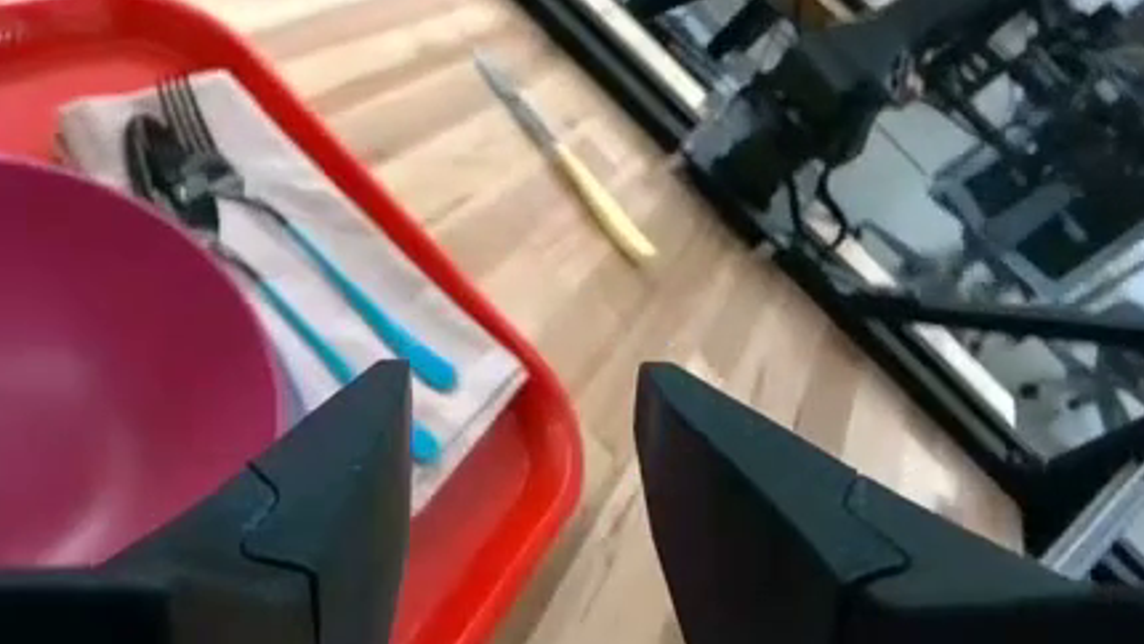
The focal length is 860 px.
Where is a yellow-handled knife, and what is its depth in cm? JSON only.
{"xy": [602, 206], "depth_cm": 63.4}
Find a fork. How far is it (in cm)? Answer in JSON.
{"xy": [432, 368], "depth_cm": 42.5}
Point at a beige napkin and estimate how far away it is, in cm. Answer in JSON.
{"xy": [283, 179], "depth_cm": 45.1}
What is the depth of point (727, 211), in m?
0.757
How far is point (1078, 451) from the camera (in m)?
0.704
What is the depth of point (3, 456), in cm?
27.9
